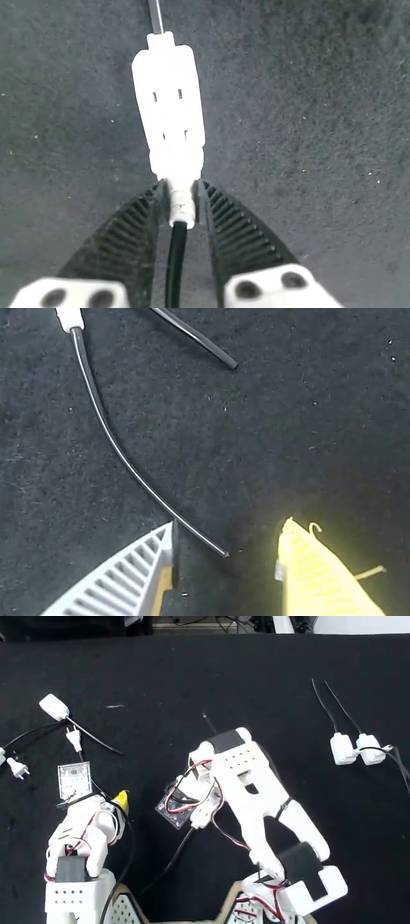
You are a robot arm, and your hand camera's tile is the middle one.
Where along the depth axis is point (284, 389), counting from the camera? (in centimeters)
Its depth is about 19.5 centimeters.
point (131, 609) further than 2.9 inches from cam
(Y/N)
Y
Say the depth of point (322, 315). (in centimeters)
The camera is 21.4 centimeters from point (322, 315).
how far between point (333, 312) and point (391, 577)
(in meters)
~0.137 meters
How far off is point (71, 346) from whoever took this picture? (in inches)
It's 7.5 inches away.
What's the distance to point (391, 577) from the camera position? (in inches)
6.6 inches, roughly.
